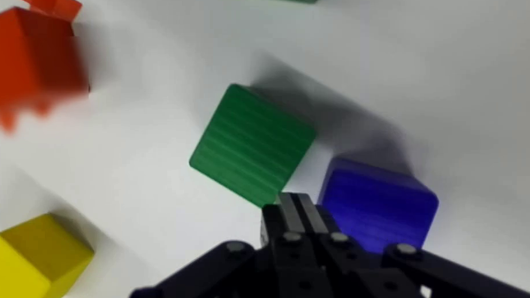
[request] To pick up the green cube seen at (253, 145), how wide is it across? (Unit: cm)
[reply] 5.0
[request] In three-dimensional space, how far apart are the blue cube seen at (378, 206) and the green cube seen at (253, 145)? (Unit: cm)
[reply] 6.6
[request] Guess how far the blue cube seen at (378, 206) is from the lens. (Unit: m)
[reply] 0.185
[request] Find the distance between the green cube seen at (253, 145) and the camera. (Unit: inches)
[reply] 7.7
